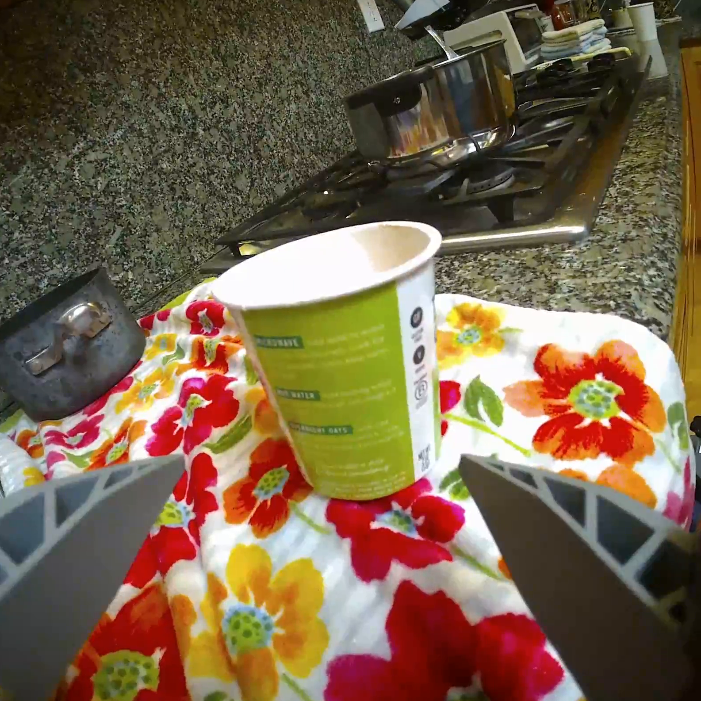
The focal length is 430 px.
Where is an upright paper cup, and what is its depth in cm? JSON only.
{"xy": [342, 371], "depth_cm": 14.0}
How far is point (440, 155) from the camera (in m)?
0.46
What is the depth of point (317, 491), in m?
0.19
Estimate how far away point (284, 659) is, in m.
0.14
